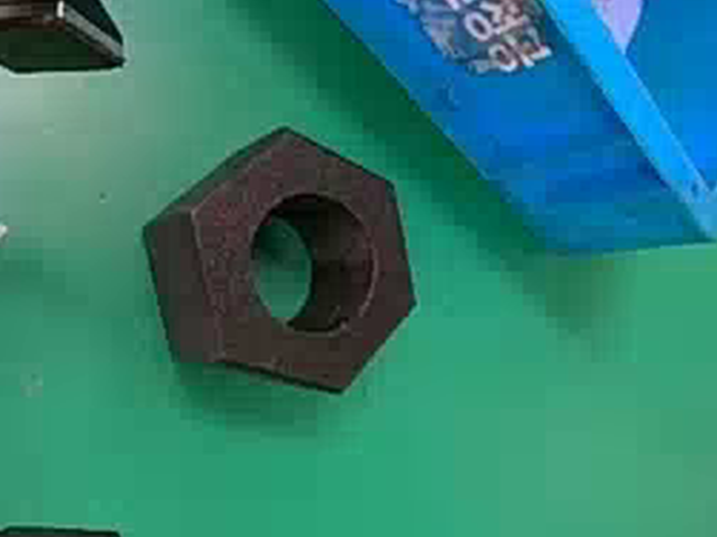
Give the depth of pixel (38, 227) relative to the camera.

225 mm

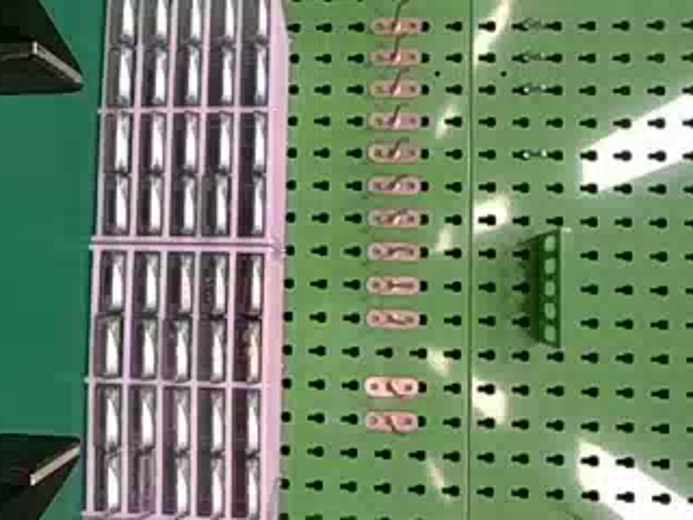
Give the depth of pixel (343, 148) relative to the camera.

714 mm

